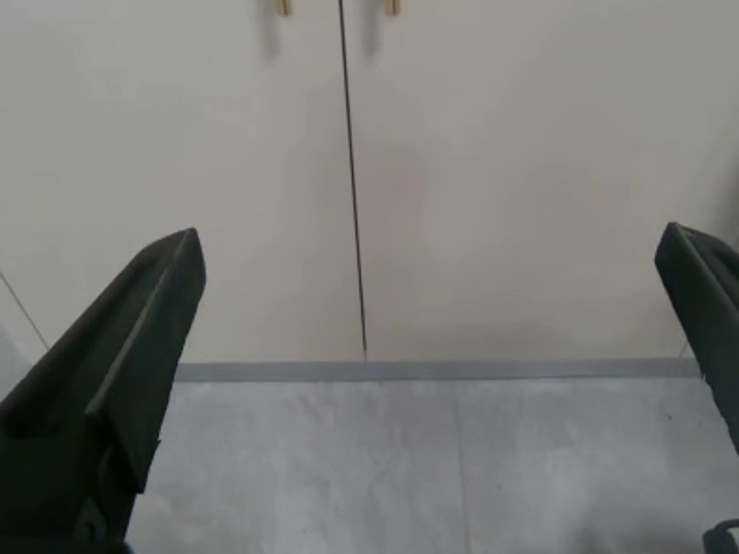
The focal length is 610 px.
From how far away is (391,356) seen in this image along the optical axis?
794 millimetres

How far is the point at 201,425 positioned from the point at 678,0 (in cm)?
74.7

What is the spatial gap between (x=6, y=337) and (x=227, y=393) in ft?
0.951

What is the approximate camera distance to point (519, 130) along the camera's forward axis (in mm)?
557

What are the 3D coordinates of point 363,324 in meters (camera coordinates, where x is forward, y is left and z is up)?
(0.751, 0.006, -0.058)

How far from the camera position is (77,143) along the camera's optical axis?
0.568 m

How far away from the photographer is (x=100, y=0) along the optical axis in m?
0.477

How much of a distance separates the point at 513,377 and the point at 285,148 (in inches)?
19.67

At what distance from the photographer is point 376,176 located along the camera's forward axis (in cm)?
59.4

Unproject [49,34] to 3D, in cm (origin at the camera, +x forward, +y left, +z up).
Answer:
(49.6, 25.9, 19.7)

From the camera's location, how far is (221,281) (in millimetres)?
695

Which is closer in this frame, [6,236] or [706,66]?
[706,66]

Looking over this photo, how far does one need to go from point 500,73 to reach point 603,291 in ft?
1.032

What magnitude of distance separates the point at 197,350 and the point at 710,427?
0.701 meters

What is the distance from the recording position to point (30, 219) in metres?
0.631

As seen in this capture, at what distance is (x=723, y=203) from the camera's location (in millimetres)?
616

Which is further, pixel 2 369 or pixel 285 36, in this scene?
pixel 2 369

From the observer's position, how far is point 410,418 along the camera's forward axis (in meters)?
0.848

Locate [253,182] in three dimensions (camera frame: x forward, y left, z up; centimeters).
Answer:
(60.0, 11.3, 9.3)

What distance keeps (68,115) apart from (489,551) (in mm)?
649

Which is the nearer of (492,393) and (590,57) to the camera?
(590,57)

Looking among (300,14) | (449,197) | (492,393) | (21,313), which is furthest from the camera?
(492,393)

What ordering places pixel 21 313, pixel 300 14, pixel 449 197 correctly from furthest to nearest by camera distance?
pixel 21 313, pixel 449 197, pixel 300 14
